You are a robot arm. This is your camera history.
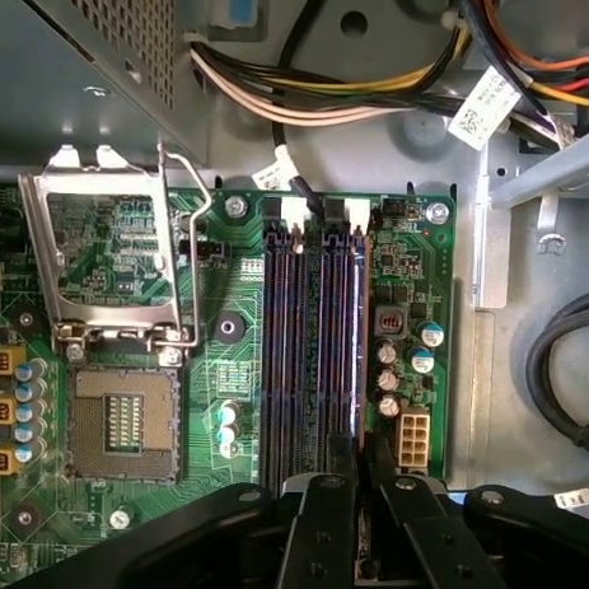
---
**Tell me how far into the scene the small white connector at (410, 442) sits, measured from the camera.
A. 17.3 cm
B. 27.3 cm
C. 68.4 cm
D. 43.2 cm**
A. 17.3 cm

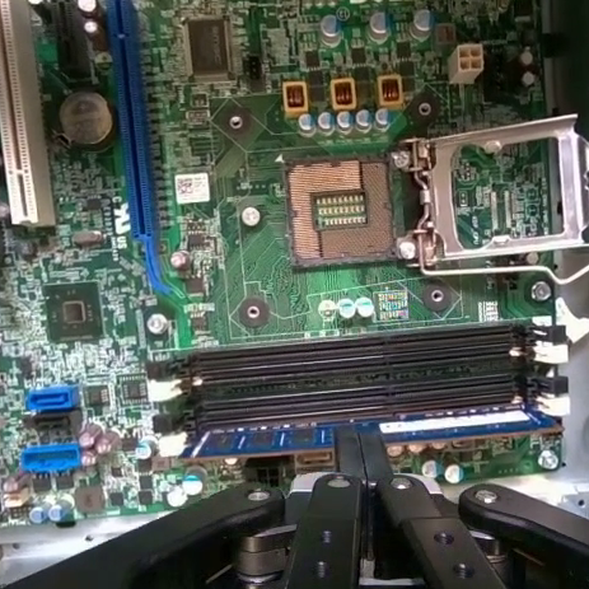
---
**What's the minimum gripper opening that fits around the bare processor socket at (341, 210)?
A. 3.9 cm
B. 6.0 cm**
A. 3.9 cm

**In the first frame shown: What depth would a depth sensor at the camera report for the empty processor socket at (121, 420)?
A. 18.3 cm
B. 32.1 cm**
A. 18.3 cm

